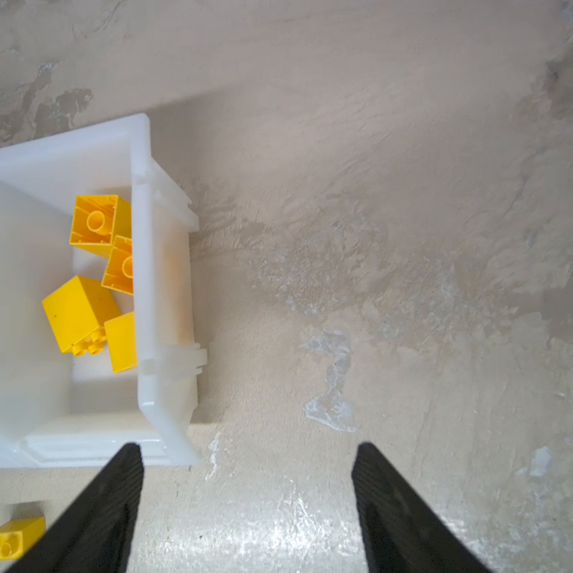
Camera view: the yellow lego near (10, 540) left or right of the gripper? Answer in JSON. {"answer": "left"}
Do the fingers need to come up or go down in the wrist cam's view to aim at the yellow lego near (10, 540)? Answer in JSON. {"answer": "down"}
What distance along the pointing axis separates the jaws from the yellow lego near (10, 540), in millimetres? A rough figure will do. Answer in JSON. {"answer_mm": 62}
